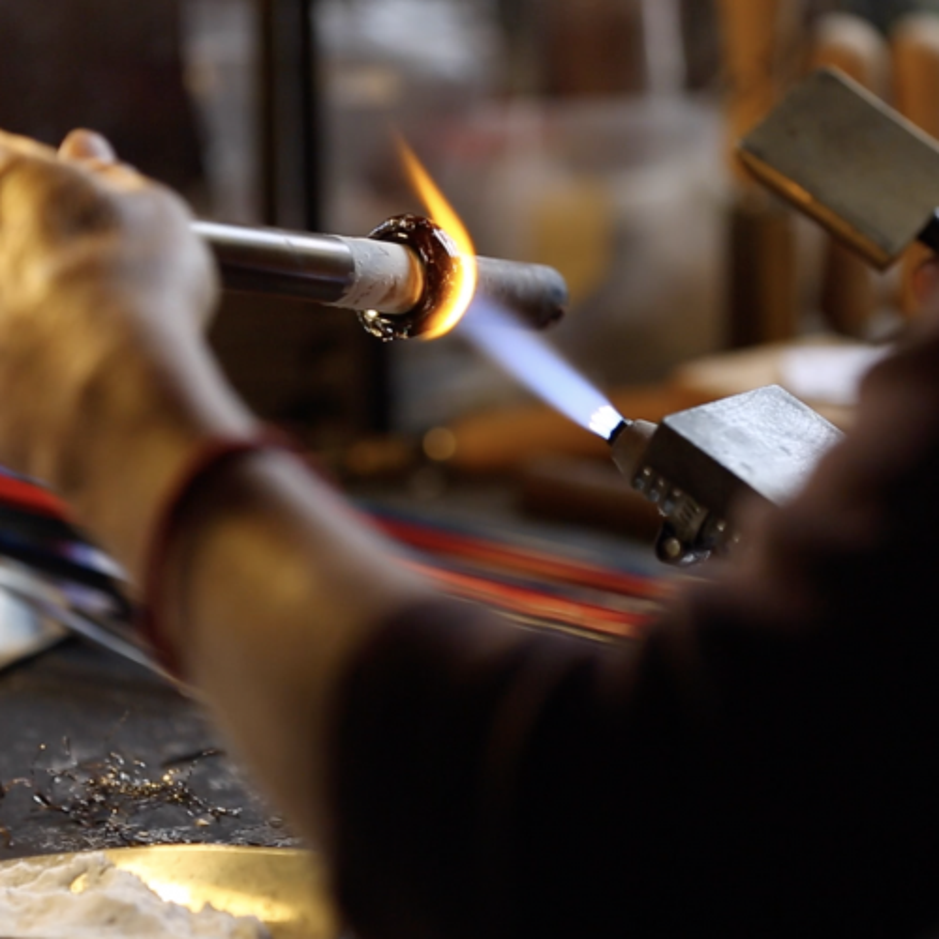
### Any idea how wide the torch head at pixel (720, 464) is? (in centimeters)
about 4.7 cm

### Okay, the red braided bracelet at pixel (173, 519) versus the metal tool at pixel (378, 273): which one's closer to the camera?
the red braided bracelet

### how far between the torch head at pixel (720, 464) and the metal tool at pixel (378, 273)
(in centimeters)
about 13.8 cm

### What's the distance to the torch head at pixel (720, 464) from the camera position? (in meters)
about 0.631 m

